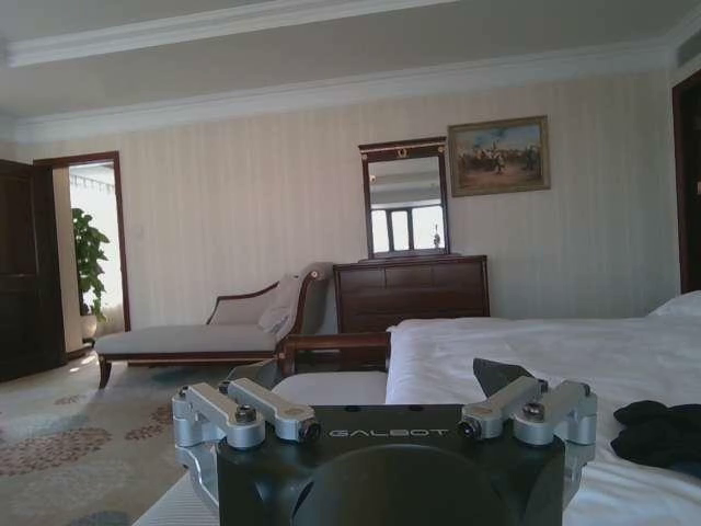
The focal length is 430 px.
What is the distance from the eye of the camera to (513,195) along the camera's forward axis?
3.604m

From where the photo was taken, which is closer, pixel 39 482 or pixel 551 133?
pixel 39 482

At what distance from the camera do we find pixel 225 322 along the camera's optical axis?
12.619 ft

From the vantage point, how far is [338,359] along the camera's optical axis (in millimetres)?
3667

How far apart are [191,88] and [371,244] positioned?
2.080 meters

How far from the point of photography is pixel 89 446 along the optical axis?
2.266m

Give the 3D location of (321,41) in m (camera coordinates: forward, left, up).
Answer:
(3.077, 0.218, 1.639)

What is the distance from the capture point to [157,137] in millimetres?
4038

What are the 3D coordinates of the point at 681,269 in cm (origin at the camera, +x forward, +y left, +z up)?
(335.6, -258.7, 0.5)

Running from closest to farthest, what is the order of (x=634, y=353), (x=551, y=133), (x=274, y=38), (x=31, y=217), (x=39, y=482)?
(x=634, y=353) → (x=39, y=482) → (x=274, y=38) → (x=551, y=133) → (x=31, y=217)

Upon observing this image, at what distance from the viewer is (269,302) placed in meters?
3.763

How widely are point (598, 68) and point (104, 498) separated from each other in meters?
4.312

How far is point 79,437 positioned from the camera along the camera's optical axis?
239.5cm

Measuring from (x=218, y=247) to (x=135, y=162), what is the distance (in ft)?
3.790

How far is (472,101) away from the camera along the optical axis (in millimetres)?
3627

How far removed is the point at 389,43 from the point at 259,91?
129.6 cm

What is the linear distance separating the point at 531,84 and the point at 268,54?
2141 millimetres

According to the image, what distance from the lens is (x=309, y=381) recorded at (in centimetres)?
166.0

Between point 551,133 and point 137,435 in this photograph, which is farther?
point 551,133

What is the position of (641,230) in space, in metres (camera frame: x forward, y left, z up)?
(3.463, -2.341, 0.315)

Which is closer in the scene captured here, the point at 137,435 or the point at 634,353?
the point at 634,353

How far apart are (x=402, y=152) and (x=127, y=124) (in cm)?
262.3

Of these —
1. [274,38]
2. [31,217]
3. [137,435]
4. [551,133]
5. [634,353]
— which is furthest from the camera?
[31,217]
